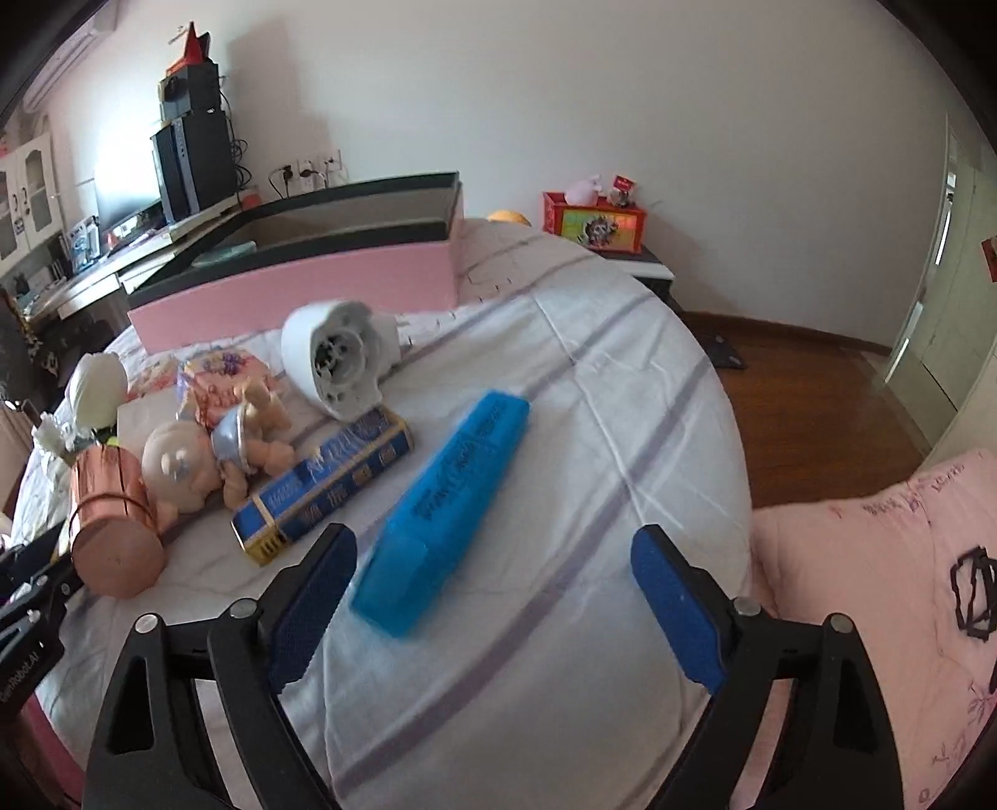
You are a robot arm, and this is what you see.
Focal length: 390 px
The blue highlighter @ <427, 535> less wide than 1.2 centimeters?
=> no
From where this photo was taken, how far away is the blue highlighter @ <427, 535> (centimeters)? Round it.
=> The camera is 11 centimeters from the blue highlighter @ <427, 535>.
